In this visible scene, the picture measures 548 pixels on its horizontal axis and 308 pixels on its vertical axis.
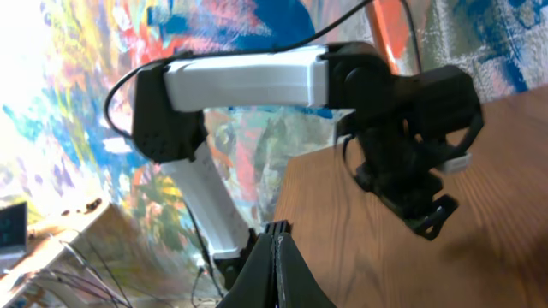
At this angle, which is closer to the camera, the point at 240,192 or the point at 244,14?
the point at 244,14

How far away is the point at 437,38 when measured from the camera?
0.760 m

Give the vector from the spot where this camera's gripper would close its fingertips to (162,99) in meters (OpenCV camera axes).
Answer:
(-0.122, -0.094, 0.214)

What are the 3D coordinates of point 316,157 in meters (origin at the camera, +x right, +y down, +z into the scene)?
(0.155, 0.017, 0.960)

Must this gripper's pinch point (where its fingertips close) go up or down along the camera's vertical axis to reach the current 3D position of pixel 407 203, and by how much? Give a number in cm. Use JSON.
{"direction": "down", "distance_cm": 2.7}

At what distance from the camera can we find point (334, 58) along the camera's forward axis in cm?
26.9

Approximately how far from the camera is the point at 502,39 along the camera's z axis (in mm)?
727

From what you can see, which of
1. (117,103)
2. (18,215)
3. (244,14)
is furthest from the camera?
(18,215)

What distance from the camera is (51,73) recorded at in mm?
1144

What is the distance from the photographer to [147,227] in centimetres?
151.9

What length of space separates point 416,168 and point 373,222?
12.05 inches

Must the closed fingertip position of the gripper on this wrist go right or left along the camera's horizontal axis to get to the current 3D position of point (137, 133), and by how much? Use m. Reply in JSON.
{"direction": "left", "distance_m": 0.160}

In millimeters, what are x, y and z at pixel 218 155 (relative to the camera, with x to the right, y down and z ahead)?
(-220, 10, 1165)

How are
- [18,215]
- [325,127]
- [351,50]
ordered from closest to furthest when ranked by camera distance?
1. [351,50]
2. [325,127]
3. [18,215]

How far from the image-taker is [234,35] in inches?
35.11

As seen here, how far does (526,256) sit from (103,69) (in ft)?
4.351

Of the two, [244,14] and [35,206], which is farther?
[35,206]

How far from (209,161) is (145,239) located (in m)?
1.418

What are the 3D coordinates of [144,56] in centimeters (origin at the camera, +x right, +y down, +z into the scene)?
(-46.3, -35.0, 100.6)

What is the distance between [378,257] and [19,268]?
65.35 inches

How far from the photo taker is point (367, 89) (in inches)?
10.83

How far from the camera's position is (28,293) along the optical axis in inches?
47.49

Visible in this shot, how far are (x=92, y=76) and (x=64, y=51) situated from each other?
13.4cm

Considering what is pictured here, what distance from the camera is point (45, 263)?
4.165 ft

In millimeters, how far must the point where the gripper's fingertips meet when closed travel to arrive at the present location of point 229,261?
388

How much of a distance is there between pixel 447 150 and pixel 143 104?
379mm

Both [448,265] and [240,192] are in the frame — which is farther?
[240,192]
